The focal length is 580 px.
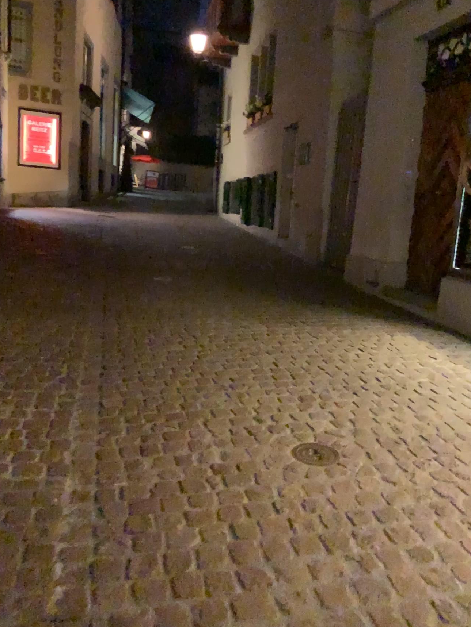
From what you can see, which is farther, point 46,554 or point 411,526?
point 411,526

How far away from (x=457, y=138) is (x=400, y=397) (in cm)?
253

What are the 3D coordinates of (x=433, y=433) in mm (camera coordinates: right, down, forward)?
(918, 558, 2703)

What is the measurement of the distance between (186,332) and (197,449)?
1.73m

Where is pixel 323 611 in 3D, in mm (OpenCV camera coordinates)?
(240, 811, 1605)

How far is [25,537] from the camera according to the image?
1.84 m

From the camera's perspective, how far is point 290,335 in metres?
4.17

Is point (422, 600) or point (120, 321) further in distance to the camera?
point (120, 321)

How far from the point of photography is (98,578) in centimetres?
170

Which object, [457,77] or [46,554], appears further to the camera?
[457,77]

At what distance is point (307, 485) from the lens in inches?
87.1

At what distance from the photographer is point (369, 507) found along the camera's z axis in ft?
6.84

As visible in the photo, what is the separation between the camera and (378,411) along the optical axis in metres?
2.92

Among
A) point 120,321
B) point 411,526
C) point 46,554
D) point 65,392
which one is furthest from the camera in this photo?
point 120,321

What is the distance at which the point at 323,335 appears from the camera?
420 centimetres

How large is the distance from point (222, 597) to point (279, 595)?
6.4 inches

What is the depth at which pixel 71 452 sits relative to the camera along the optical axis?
94.1 inches

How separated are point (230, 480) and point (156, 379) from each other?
1.13m

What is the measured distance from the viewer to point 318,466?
2354mm

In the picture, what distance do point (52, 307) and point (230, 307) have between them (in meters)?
1.42

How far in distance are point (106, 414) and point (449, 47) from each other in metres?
4.04

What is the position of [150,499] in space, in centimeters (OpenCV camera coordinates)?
(-30, 66, 209)

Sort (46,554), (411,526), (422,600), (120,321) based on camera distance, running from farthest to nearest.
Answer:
(120,321) → (411,526) → (46,554) → (422,600)
